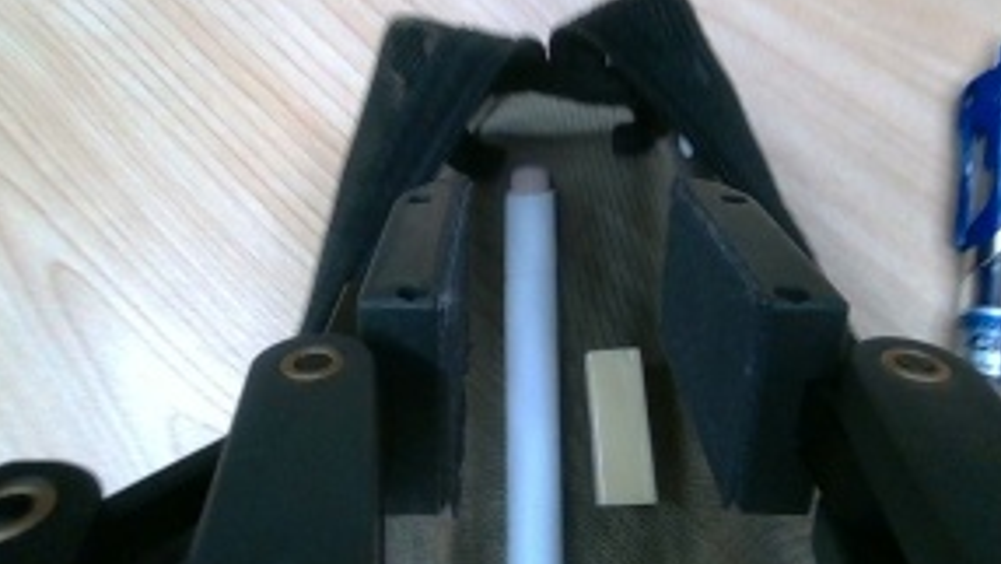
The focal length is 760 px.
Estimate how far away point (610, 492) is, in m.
0.159
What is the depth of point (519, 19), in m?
0.225
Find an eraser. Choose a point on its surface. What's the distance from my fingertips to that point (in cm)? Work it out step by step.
Where the fingertips would meet: pixel (551, 268), depth ≈ 11.2 cm
Eraser: pixel (617, 453), depth ≈ 16.1 cm
Ahead = object depth - fingertip depth = 16.1 - 11.2 = 4.9 cm
Right of the fingertips ≈ 1.8 cm
Down from the fingertips ≈ 4.3 cm
Straight-line distance = √(ahead² + right² + down²) = √(4.9² + 1.8² + 4.3²) = 6.8 cm
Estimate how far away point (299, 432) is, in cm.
6.3
